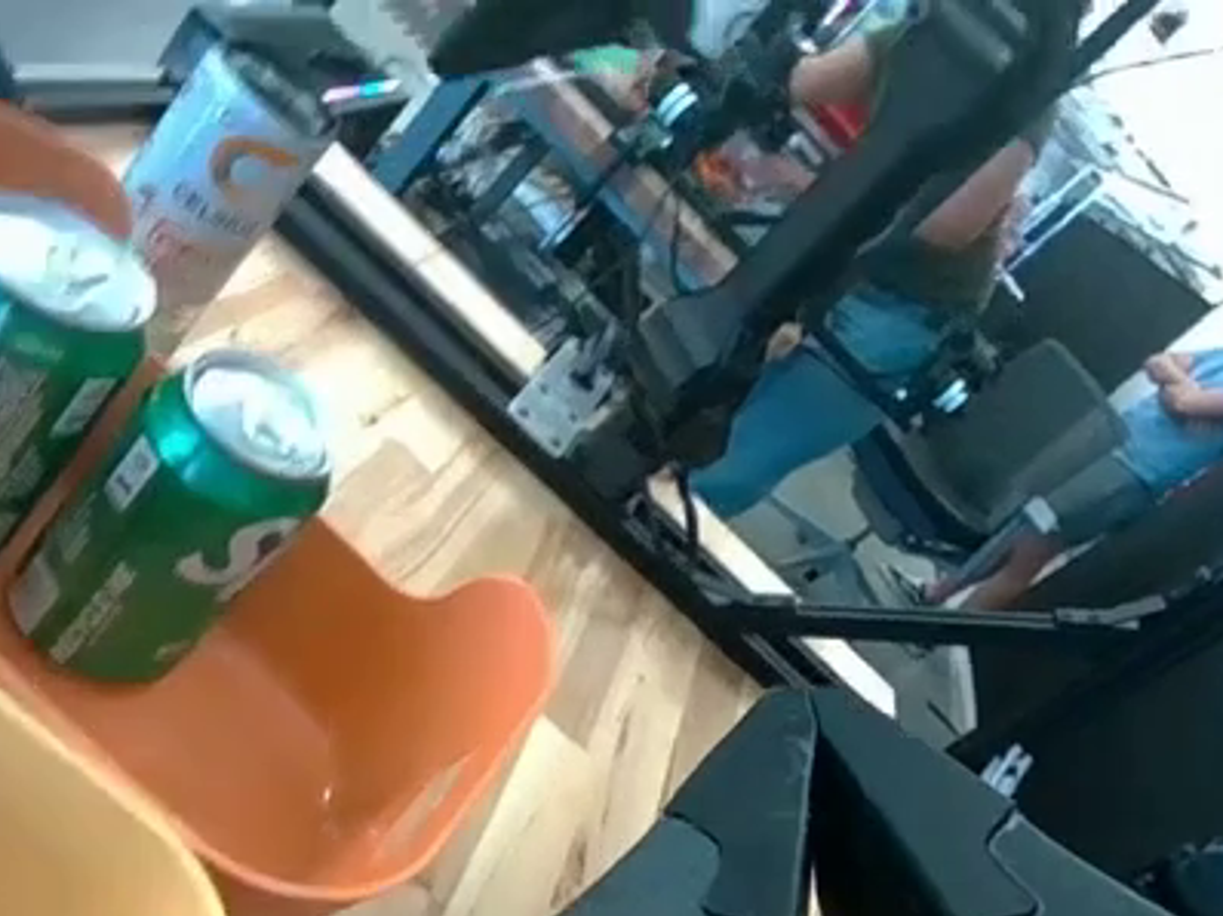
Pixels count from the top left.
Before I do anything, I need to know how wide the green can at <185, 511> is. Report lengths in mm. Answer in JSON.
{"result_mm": 57}
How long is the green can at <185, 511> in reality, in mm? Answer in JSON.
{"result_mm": 127}
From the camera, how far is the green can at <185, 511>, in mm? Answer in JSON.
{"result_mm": 312}
